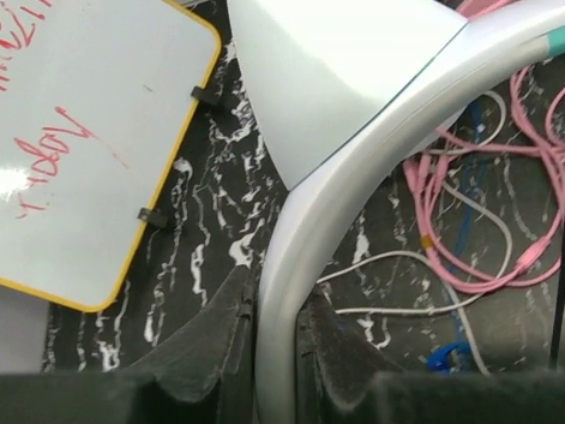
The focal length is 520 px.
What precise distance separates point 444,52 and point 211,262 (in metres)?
0.47

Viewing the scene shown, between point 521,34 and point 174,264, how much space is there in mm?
508

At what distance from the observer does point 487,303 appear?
0.43 m

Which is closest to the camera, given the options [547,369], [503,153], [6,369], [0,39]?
[547,369]

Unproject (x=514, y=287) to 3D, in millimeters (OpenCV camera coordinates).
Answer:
(190, 62, 423)

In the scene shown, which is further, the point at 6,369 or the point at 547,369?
the point at 6,369

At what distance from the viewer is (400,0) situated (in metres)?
0.10

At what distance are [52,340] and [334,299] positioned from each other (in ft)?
1.13

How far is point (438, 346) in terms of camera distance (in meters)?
0.43

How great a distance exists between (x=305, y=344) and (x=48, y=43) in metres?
0.53

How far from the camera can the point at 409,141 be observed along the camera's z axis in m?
0.10

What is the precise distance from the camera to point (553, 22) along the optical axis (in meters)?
0.09

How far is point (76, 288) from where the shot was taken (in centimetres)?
53.5

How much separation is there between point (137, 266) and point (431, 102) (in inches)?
20.83

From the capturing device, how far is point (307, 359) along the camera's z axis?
8.6cm

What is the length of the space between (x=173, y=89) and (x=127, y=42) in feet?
0.22

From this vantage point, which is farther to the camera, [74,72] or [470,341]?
[74,72]

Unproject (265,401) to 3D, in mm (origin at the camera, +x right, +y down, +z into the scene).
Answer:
(-4, 40, 109)

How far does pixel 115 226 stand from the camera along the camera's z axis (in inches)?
21.85

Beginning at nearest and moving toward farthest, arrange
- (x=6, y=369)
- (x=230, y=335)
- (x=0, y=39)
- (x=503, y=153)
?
(x=230, y=335) → (x=503, y=153) → (x=0, y=39) → (x=6, y=369)

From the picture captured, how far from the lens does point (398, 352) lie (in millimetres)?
443

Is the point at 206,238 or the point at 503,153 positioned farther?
the point at 206,238

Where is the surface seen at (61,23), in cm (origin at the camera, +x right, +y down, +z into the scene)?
(-22.6, -19.2, 53.0)
